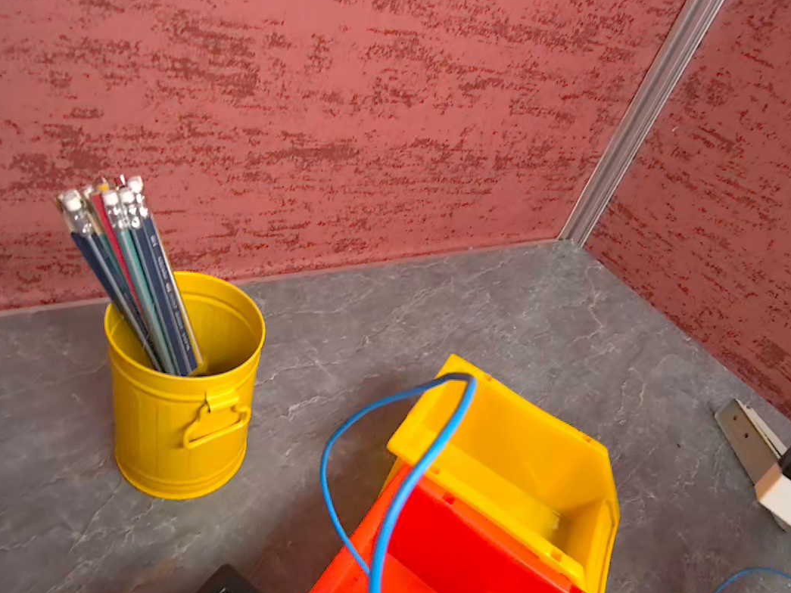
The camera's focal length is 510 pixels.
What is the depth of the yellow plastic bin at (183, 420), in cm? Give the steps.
True size: about 8.2 cm
Edge pixels: (113, 391), (254, 380)
Size in pixels = sqrt((254 - 113)^2 + (391 - 380)^2) = 141 px
Distance = focal length * true size / size in pixels = 510 * 8.2 / 141 = 29.7 cm
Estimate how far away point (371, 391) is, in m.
0.483
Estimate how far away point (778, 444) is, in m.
0.571
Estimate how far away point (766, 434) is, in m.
0.575
